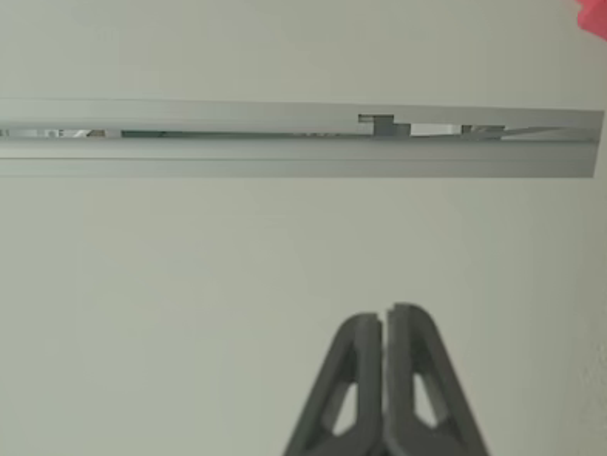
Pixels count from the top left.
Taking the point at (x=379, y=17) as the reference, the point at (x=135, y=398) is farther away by 15.2 cm.
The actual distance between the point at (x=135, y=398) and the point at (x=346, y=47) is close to 44.9 cm.
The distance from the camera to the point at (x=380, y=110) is 74.3 cm.
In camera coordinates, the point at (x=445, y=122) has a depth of 74.2 cm.
